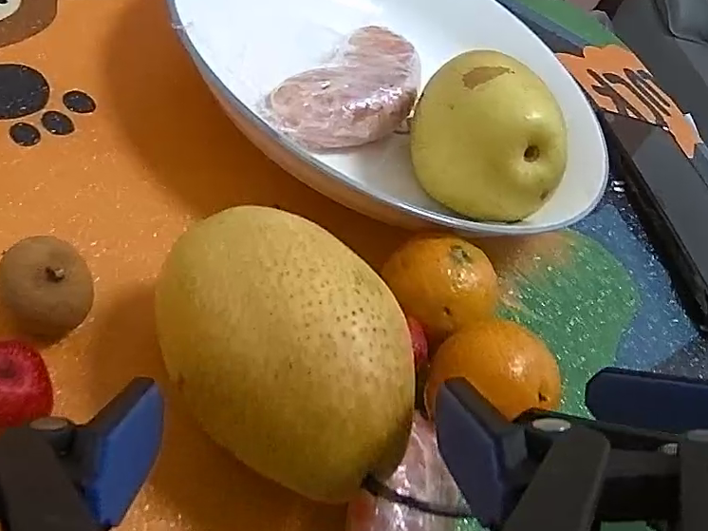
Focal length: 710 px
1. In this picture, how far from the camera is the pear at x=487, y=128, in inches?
The camera is 9.4 in from the pear at x=487, y=128.
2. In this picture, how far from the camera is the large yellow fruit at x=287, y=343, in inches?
The camera is 6.2 in from the large yellow fruit at x=287, y=343.
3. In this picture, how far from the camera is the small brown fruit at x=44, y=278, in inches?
The camera is 7.0 in from the small brown fruit at x=44, y=278.
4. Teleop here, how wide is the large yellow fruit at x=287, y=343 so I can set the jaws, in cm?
It measures about 7.4 cm.
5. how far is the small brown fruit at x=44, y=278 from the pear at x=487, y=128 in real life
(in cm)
It's about 15.4 cm.
